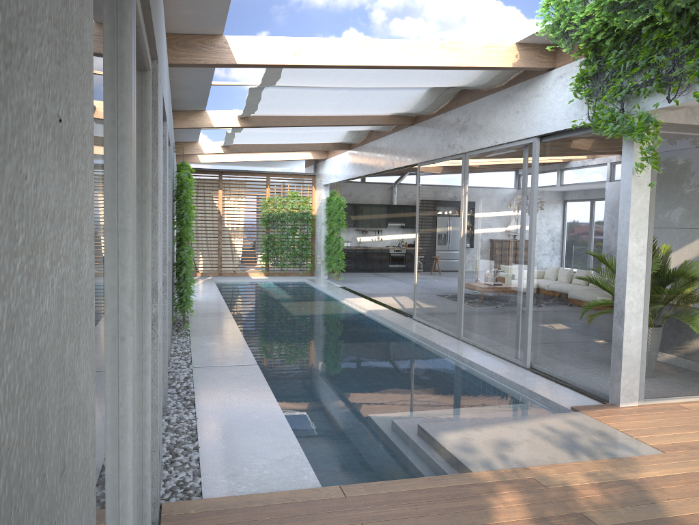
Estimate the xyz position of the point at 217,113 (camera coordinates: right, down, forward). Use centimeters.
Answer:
(-214, -242, 983)

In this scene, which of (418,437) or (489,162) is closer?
(418,437)

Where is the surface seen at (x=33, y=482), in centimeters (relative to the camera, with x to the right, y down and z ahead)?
(-25, 18, 48)

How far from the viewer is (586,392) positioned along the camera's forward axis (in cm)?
625

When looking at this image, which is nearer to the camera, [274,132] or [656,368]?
[656,368]

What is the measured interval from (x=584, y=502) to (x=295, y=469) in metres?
1.86

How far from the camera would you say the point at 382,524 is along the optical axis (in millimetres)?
3368

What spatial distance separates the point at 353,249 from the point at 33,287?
19.6m

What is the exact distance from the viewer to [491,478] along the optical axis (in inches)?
158

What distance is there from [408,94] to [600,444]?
5883 mm

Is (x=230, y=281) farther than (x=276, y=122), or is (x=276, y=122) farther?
(x=230, y=281)

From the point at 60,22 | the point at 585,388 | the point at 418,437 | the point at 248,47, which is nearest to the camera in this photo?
the point at 60,22

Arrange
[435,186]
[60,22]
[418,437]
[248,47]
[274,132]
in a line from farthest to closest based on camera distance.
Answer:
[274,132], [435,186], [248,47], [418,437], [60,22]

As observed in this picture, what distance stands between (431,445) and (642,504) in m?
1.60

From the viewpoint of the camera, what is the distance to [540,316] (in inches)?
280

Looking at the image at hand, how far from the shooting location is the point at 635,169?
5.33 meters

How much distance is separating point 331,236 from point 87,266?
53.6 feet

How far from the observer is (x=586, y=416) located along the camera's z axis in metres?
5.38

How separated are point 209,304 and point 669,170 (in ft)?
28.2

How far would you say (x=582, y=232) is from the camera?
20.9 ft

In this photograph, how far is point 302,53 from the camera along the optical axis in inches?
234

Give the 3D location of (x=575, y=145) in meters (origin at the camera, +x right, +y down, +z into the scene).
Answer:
(2.42, -1.25, 6.47)

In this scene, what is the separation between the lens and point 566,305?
6.63m
